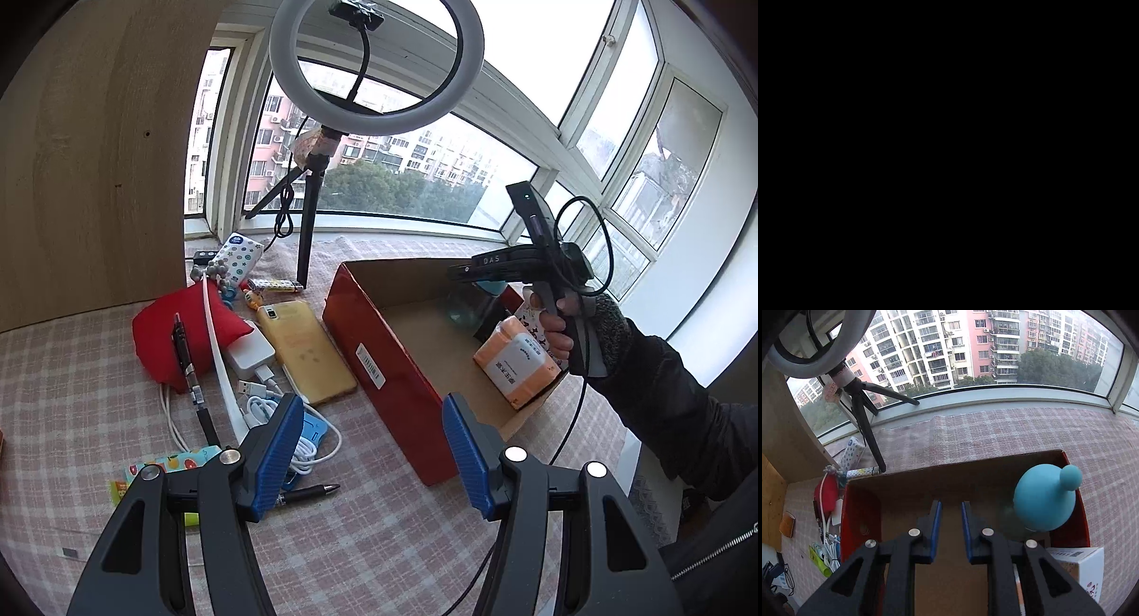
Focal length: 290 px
Q: Now find how far the tripod at (307, 227) is from the red pouch at (191, 329).
A: 8.1 inches.
Q: Now find how far the red cardboard box at (380, 341) is from the patterned tissue pack at (239, 259).
A: 8.7 inches.
Q: Now find how far the orange tissue pack at (519, 361) is from the fruit-print tube at (171, 464).
A: 16.2 inches.
Q: Now find how far the surface at (446, 561) is from the yellow phone at (306, 346).
A: 11.0 inches.
Q: Now find how far the surface at (476, 549) is from the pen at (308, 493).
A: 7.4 inches.
Q: Now find how far the surface at (613, 336) is from the surface at (262, 457).
A: 11.8 inches.
Q: Please report the distance between the lens and the yellow phone at (306, 346).
A: 12.8 inches.
Q: The orange tissue pack at (519, 361) and the surface at (476, 549): which of them is farther from the lens?
A: The orange tissue pack at (519, 361).
